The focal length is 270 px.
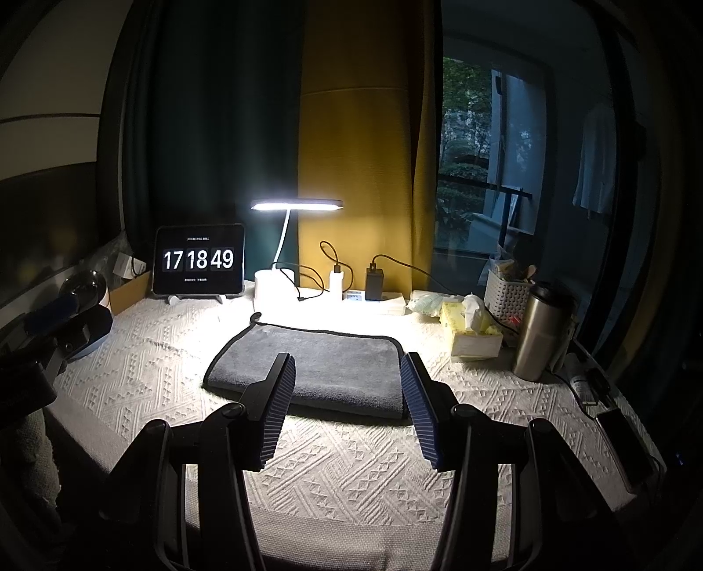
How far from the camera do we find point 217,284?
624mm

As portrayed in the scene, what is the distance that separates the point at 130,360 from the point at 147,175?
1.765 feet

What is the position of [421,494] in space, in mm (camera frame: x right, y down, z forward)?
(81, 230, 228)

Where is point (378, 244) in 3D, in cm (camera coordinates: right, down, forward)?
(7.1, -10.0, 62.5)

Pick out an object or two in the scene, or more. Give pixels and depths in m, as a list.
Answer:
- white tablecloth [351,465]: 0.270 m

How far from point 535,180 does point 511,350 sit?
2165 millimetres

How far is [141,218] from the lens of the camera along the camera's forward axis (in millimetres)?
604

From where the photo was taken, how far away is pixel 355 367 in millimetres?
432

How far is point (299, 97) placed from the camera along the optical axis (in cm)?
52.5

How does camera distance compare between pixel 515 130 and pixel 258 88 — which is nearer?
pixel 258 88

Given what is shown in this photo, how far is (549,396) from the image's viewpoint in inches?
13.64

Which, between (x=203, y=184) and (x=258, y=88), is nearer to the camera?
(x=258, y=88)

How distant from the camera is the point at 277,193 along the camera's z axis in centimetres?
62.4

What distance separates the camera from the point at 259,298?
0.617 metres

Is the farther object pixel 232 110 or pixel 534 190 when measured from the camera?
pixel 534 190

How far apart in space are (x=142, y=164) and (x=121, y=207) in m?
0.139

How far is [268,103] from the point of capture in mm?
527

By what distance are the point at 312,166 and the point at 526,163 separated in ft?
7.634
